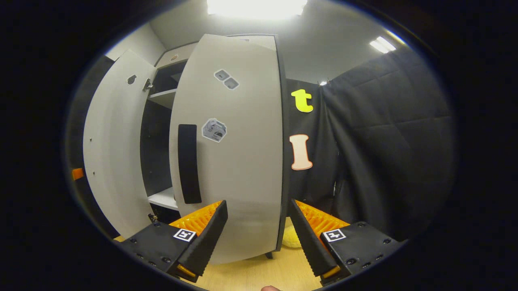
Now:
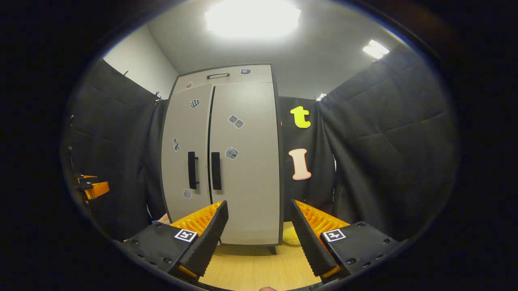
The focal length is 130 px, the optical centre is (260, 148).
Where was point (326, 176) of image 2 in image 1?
[328, 168]
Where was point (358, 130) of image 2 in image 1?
[367, 119]
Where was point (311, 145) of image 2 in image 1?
[313, 132]
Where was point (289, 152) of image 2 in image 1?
[290, 138]
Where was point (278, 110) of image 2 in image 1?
[283, 85]
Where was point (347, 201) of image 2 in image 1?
[349, 196]
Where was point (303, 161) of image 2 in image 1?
[304, 149]
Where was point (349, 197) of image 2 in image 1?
[353, 192]
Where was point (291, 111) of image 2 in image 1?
[292, 94]
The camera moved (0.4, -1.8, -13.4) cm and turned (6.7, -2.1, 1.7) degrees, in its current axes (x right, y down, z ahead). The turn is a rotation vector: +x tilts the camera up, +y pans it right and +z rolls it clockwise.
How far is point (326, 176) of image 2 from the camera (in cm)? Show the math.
In image 1: (328, 168)
Lens distortion: too large to triangulate
Depth by eye ≈ 108.6 cm
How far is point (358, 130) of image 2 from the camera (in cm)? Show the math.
In image 1: (367, 119)
Lens distortion: too large to triangulate
Depth by eye ≈ 78.4 cm
